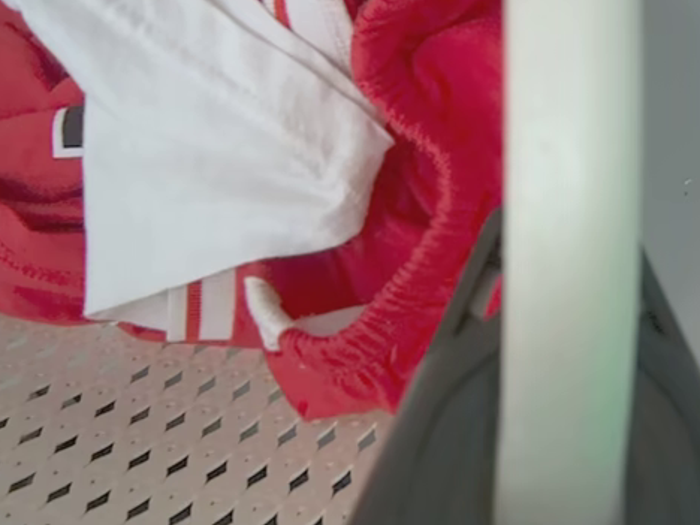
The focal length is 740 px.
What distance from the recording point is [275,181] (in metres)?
0.20

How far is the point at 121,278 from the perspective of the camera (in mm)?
221

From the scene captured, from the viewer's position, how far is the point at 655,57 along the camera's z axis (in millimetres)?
408

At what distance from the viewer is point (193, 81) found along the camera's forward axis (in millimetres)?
201

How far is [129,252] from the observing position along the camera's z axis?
8.59 inches

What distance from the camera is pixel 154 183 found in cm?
21.2
